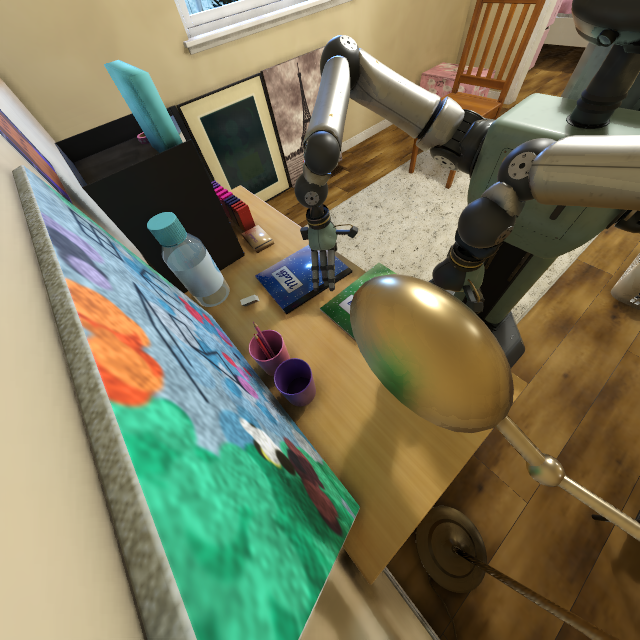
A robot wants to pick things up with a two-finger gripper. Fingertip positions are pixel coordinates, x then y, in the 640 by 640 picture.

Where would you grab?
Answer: [[287, 406], [320, 380]]

